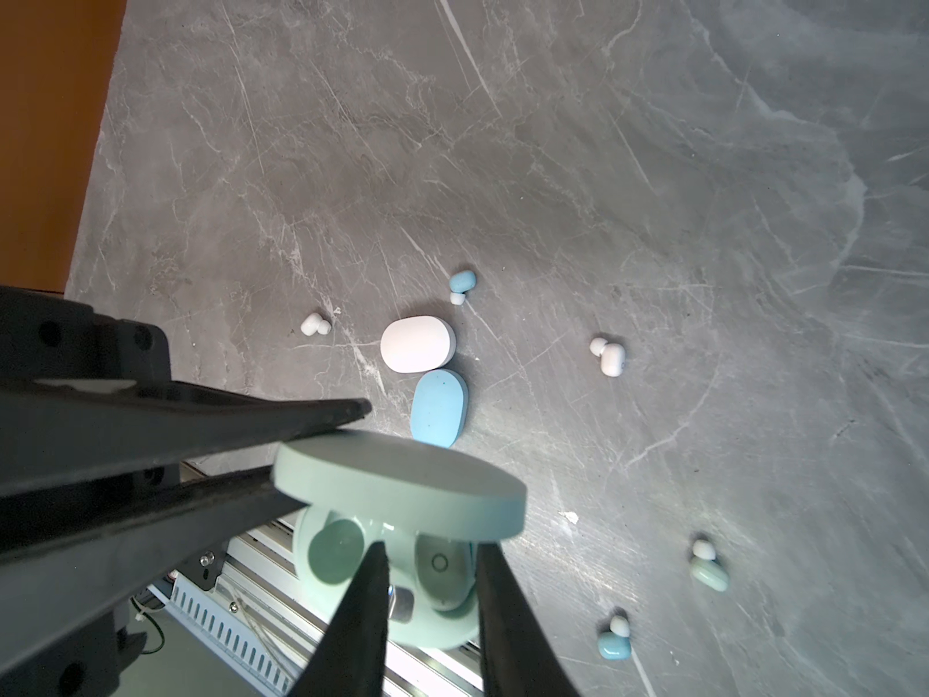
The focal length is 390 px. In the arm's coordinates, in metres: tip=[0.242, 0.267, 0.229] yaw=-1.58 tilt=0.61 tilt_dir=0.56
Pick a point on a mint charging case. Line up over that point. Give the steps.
Mint charging case: at (432, 631)
Spot straight below the gripper: (443, 552)
Gap right in the picture ≈ -0.004 m
Gap up in the picture ≈ -0.021 m
Picture right, in the arm's axes = (cos(yaw), sin(yaw)) = (cos(-1.58), sin(-1.58)) = (-0.009, -1.000)
Picture up, in the arm's axes = (-sin(yaw), cos(yaw)) = (1.000, -0.009)
Move = gap right × picture right + gap up × picture up = -0.004 × (-0.009, -1.000) + (-0.021) × (1.000, -0.009) = (-0.021, 0.004) m
Target = tip + move = (0.242, 0.267) + (-0.021, 0.004) = (0.221, 0.271) m
Distance to move = √((-0.021)² + 0.004²) = 0.021 m
Lined up already (within 0.02 m)? 0.021 ≥ 0.02, so no
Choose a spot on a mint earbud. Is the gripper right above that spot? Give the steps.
Mint earbud: at (710, 574)
Spot straight below the gripper: (443, 552)
Gap right in the picture ≈ 0.110 m
Gap up in the picture ≈ -0.079 m
Picture right, in the arm's axes = (cos(yaw), sin(yaw)) = (cos(-1.58), sin(-1.58)) = (-0.009, -1.000)
Picture up, in the arm's axes = (-sin(yaw), cos(yaw)) = (1.000, -0.009)
Move = gap right × picture right + gap up × picture up = 0.110 × (-0.009, -1.000) + (-0.079) × (1.000, -0.009) = (-0.080, -0.109) m
Target = tip + move = (0.242, 0.267) + (-0.080, -0.109) = (0.162, 0.158) m
Distance to move = √((-0.080)² + (-0.109)²) = 0.135 m
Lined up (within 0.02 m)? 0.135 ≥ 0.02, so no
